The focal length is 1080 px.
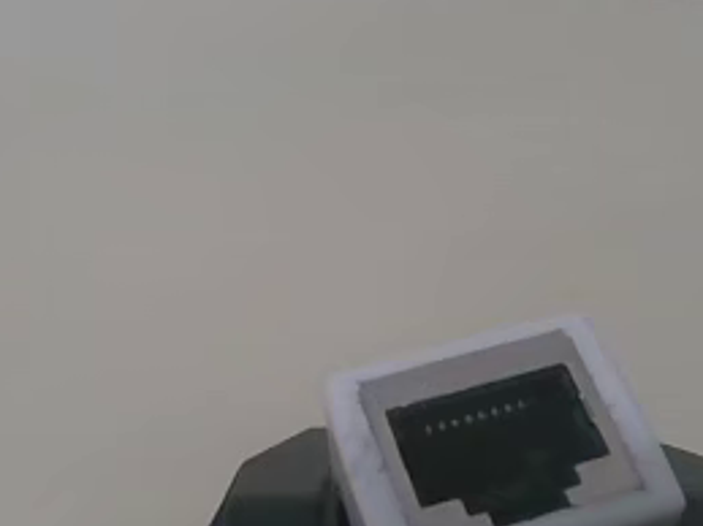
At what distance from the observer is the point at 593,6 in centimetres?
16.1

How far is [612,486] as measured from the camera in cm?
7.1

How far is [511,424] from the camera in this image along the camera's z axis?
75 millimetres

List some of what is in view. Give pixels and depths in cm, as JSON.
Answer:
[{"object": "white coupler", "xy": [506, 508], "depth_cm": 7.0}]

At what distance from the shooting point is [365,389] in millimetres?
77
